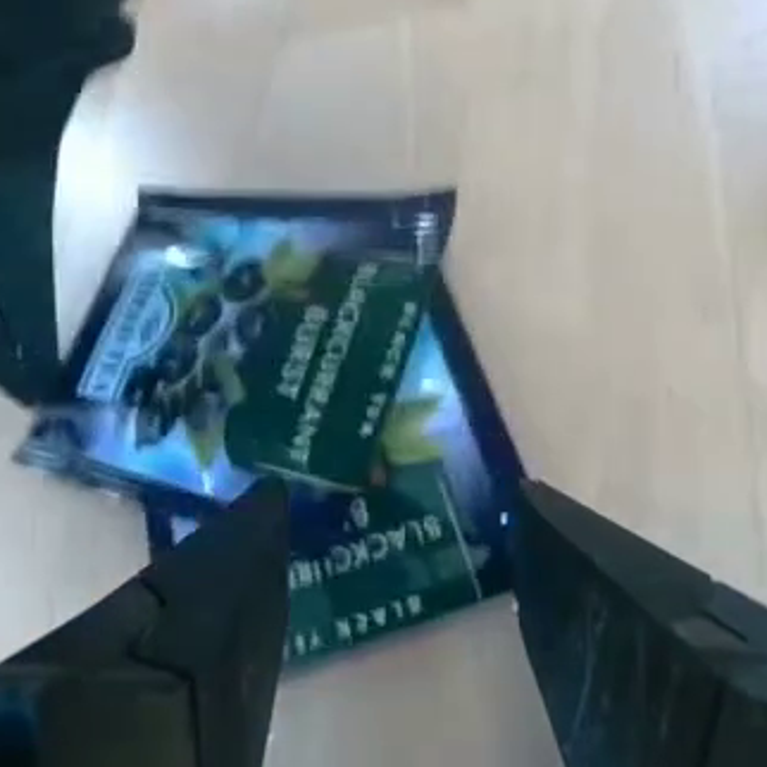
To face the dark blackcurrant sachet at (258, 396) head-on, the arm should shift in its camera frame up.
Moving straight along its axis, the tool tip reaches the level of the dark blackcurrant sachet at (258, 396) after 2.9 centimetres.
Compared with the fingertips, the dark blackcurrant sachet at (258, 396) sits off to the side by 2.3 centimetres left.
